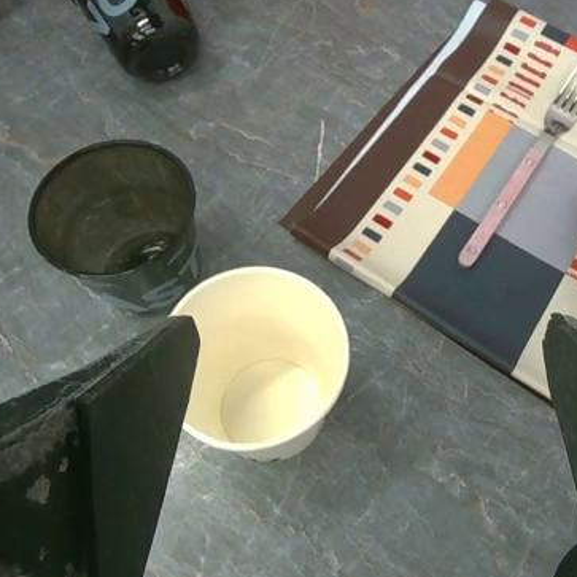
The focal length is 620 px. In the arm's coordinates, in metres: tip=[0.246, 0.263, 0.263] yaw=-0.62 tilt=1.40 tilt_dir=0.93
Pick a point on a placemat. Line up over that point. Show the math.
Placemat: at (393, 209)
Where the gripper would land: (343, 498)
Offset right in the image ≈ 0.032 m
Offset up in the image ≈ 0.199 m
Image right, in the arm's axes = (cos(yaw), sin(yaw)) = (cos(-0.62), sin(-0.62)) = (0.814, -0.581)
Image up, in the arm's axes = (-sin(yaw), cos(yaw)) = (0.581, 0.814)
Move = offset right × image right + offset up × image up = 0.032 × (0.814, -0.581) + 0.199 × (0.581, 0.814) = (0.142, 0.143) m
Target = tip + move = (0.246, 0.263) + (0.142, 0.143) = (0.388, 0.406) m
Distance to move = √(0.142² + 0.143²) = 0.202 m
Already lined up (within 0.02 m)? 0.202 ≥ 0.02, so no
